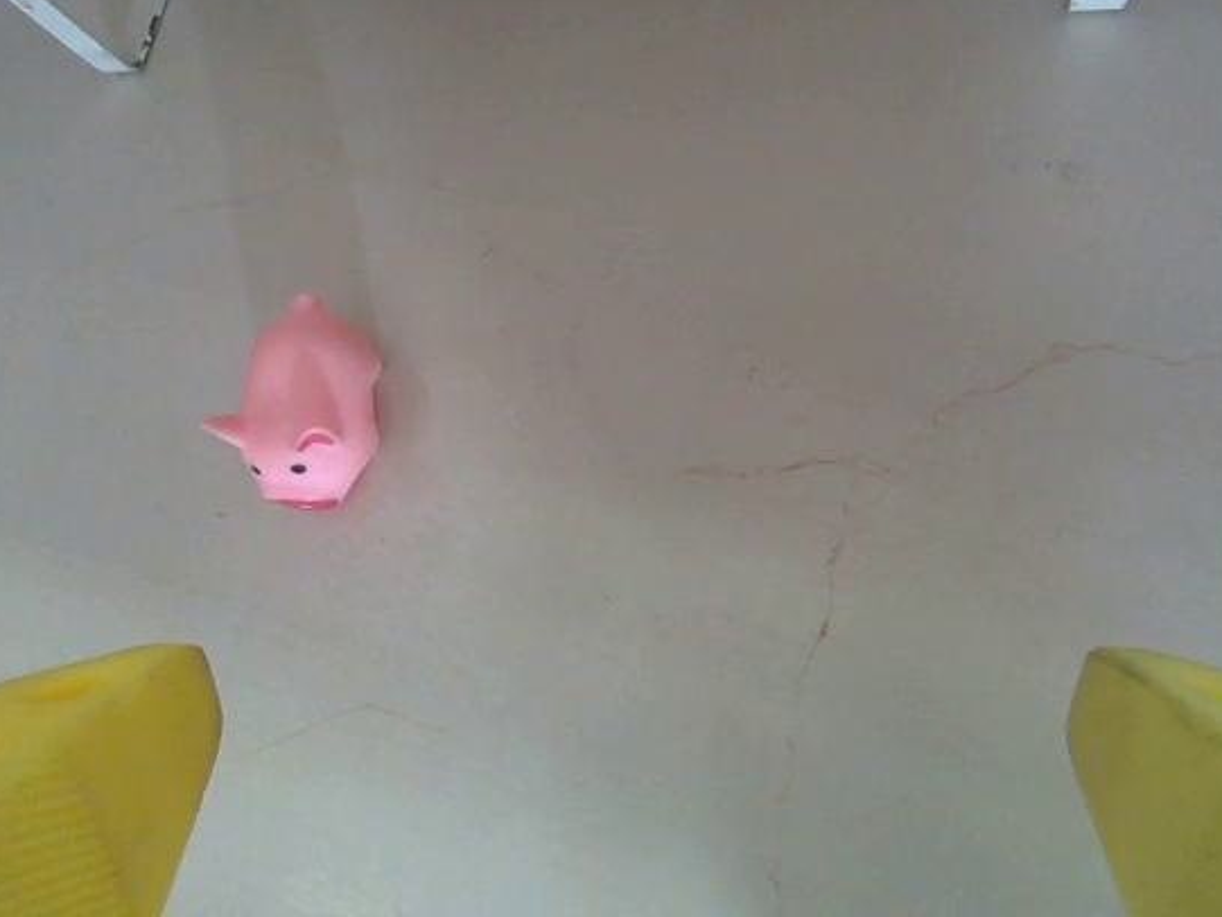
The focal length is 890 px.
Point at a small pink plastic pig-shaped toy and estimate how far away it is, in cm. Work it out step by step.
Pixel: (303, 430)
Endpoints: (258, 480), (359, 336)
Apparent size = √((359 − 258)² + (480 − 336)²) = 176 px
Physical size ≈ 4.0 cm
Distance from the camera = focal length × physical size ÷ apparent size = 890 × 4.0 ÷ 176 = 20.2 cm
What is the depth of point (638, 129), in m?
0.227
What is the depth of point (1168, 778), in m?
0.078
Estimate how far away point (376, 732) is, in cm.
19.9
